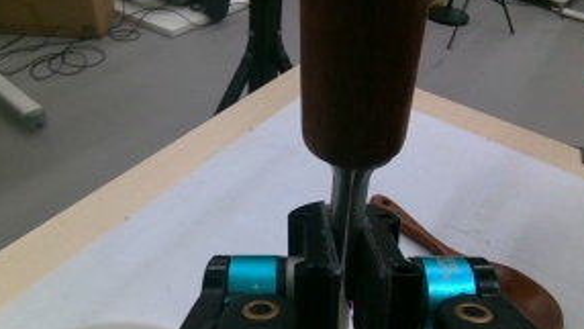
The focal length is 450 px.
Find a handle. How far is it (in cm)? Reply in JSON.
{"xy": [364, 9], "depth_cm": 7.1}
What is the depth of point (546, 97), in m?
2.08
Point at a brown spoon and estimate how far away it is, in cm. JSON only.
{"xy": [523, 291], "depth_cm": 40.4}
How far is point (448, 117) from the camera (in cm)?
65.6
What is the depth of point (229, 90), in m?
1.50
